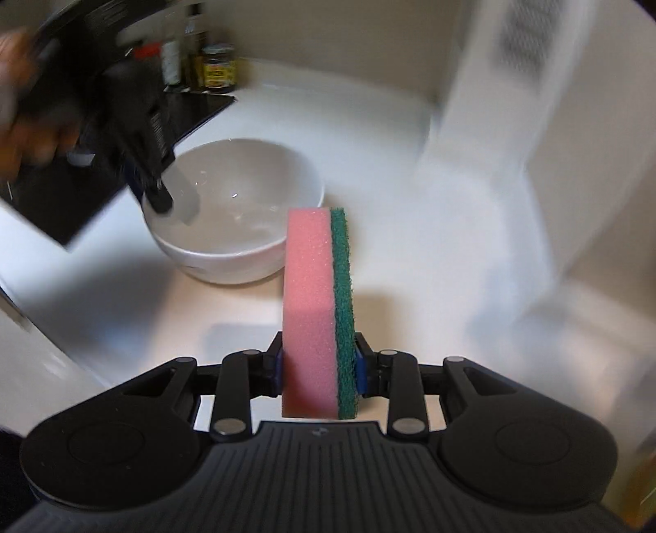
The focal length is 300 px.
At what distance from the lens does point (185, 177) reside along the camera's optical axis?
0.960 ft

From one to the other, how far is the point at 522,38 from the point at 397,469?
448 mm

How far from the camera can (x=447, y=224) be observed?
440 mm

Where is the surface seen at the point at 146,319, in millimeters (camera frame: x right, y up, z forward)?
(-176, -56, 269)

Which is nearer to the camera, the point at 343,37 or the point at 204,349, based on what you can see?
the point at 204,349

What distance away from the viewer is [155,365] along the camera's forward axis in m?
0.245

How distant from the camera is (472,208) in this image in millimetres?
450

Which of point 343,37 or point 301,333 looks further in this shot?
point 343,37

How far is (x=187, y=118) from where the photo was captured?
493 mm

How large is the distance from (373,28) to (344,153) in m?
0.250

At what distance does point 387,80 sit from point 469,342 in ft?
1.539

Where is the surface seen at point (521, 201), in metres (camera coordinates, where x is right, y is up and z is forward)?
(0.298, 0.093, 0.377)

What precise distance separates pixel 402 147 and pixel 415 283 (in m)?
0.317

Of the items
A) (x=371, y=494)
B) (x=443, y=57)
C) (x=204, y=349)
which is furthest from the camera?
(x=443, y=57)

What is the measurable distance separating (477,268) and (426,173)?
167mm

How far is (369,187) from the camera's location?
0.456 meters

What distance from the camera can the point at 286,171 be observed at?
30.8 centimetres

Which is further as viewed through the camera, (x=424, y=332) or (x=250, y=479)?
(x=424, y=332)

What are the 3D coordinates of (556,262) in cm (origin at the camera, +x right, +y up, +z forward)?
(24.9, 0.1, 25.2)

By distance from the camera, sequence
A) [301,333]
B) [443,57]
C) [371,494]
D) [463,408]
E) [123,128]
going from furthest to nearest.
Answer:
[443,57]
[123,128]
[301,333]
[463,408]
[371,494]

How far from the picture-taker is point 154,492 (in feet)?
0.110

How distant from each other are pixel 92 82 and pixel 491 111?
0.446 meters

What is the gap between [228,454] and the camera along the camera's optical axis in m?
0.047
